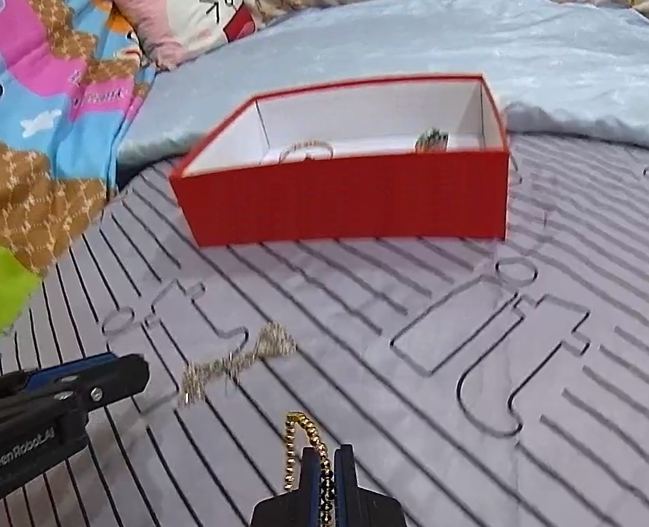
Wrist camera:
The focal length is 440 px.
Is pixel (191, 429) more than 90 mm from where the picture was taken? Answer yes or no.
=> Yes
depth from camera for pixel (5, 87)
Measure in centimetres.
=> 50.2 cm
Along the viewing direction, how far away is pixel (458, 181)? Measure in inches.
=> 10.1 in
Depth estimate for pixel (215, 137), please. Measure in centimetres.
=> 37.0 cm
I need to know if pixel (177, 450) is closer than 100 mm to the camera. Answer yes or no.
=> No
